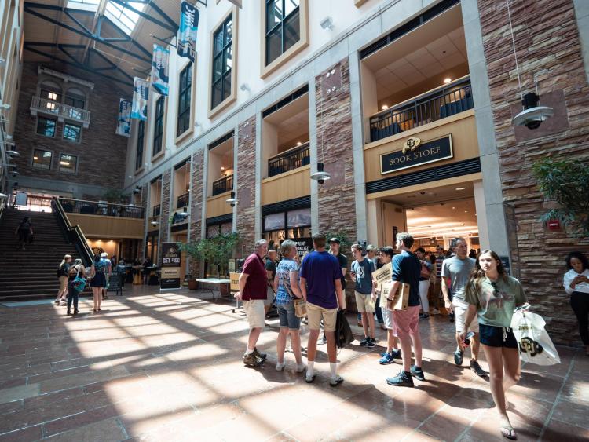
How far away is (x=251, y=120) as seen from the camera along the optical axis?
38.6ft

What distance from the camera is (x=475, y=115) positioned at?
5.80 metres

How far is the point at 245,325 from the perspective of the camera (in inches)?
237

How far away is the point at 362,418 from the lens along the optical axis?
243 cm

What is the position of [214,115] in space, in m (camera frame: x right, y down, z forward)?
(-3.86, -5.13, 14.02)

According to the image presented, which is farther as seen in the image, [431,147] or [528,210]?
[431,147]

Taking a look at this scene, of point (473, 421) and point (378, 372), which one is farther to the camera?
point (378, 372)

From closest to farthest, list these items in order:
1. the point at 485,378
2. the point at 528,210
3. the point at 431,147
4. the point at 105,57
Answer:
1. the point at 485,378
2. the point at 528,210
3. the point at 431,147
4. the point at 105,57

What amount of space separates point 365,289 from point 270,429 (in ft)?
9.02

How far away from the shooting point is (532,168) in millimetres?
4469

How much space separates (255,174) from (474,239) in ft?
44.2

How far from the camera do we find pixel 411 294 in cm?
312

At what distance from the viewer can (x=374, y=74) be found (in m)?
8.73

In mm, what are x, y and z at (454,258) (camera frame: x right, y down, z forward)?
(2086, 492, 3783)

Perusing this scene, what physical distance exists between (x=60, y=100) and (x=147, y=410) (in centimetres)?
2980

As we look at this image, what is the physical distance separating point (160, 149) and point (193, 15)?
8445 mm

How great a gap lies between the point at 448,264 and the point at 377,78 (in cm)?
749

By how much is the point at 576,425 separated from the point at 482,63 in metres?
6.08

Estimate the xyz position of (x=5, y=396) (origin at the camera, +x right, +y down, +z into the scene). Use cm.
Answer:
(-287, 174, 288)

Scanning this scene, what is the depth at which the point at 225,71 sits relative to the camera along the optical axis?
13.9 m

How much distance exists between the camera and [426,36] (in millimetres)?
7309

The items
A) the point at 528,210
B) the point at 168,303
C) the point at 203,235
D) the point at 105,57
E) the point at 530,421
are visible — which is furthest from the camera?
the point at 105,57

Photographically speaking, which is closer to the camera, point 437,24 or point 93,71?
point 437,24
